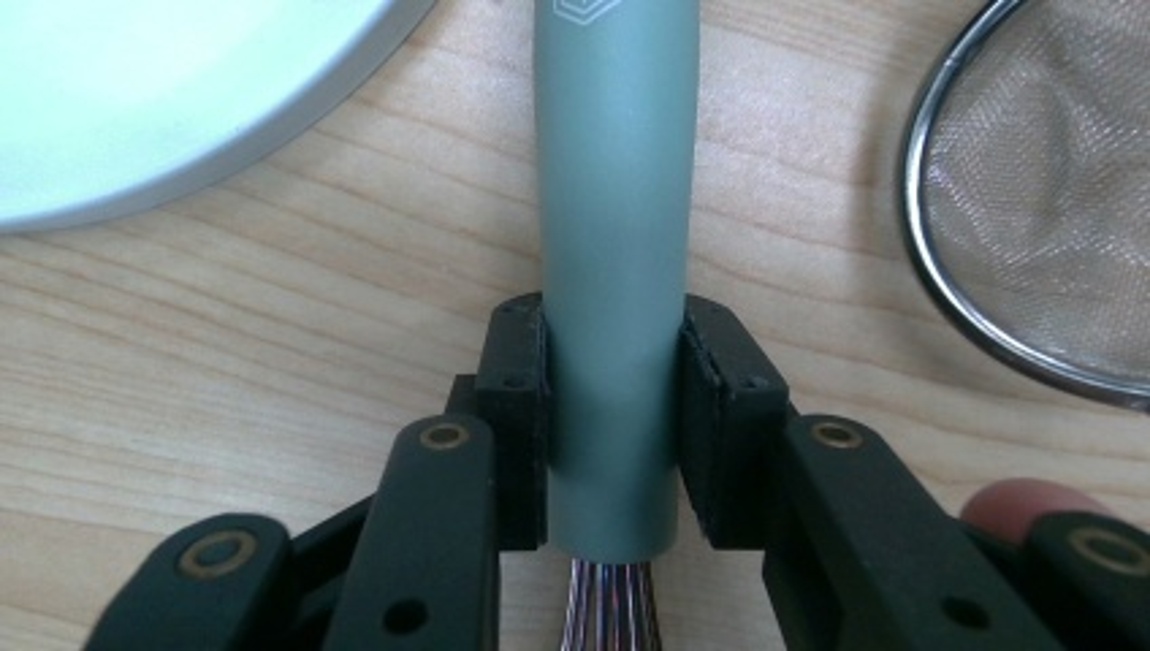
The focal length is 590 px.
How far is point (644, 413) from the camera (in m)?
0.085
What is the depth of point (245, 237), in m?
0.106
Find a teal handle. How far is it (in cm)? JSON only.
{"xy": [617, 47], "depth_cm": 7.3}
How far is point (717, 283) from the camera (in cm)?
10.8
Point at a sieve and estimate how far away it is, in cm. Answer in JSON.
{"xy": [1029, 136], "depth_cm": 10.5}
